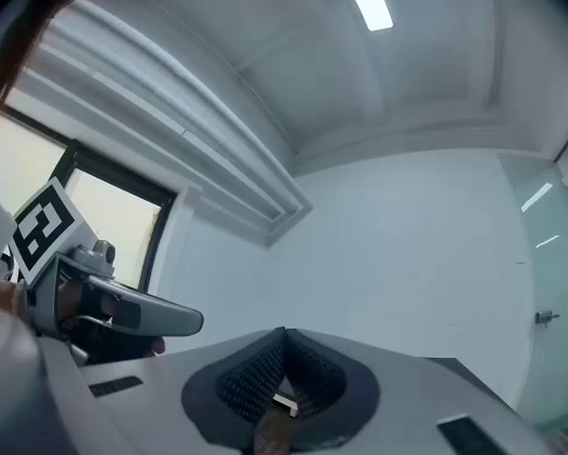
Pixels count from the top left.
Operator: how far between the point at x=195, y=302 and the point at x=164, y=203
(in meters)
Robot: ~0.88 metres
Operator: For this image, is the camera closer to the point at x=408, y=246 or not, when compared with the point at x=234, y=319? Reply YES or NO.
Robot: YES
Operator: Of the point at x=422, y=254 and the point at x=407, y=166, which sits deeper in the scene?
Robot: the point at x=407, y=166
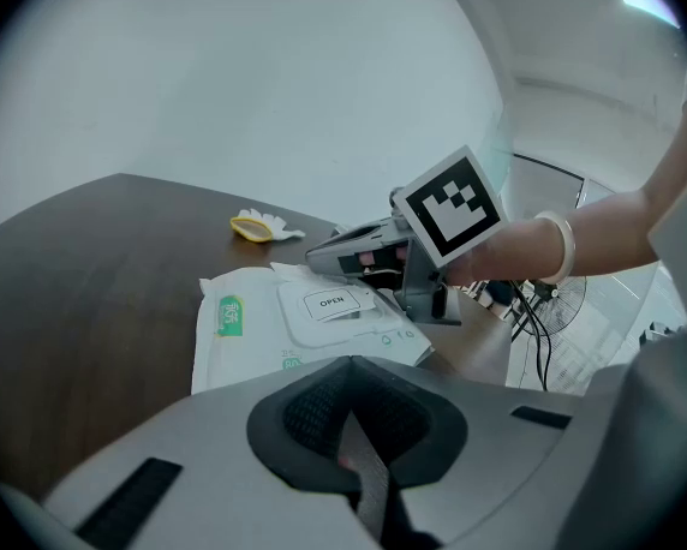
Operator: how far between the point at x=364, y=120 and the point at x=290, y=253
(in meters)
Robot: ~0.74 metres
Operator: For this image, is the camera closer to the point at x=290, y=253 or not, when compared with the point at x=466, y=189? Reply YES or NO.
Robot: NO
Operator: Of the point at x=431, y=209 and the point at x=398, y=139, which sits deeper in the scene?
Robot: the point at x=398, y=139
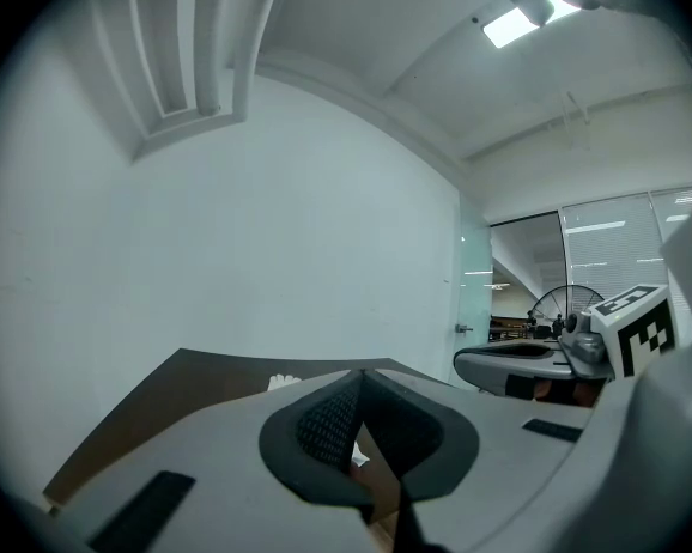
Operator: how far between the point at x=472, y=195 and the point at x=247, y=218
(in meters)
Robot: ~3.08 metres
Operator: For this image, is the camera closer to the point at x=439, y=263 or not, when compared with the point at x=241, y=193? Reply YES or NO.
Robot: NO
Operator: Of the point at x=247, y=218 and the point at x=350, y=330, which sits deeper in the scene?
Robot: the point at x=350, y=330
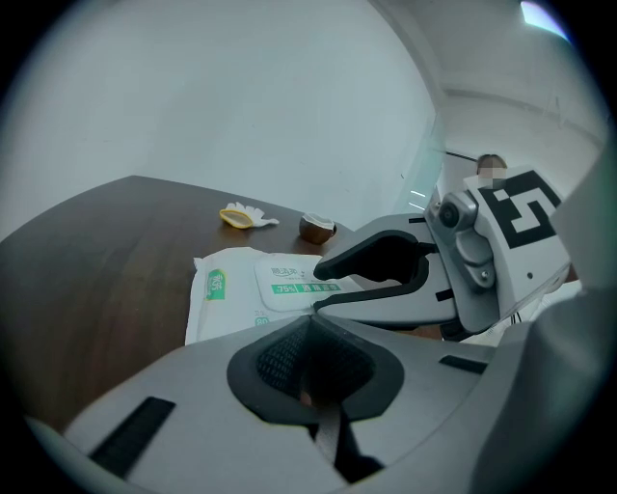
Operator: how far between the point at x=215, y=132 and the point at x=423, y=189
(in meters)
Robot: ~2.40 metres
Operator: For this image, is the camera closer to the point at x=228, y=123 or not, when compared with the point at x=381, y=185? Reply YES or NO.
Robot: YES
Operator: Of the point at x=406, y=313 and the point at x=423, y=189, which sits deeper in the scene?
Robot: the point at x=423, y=189
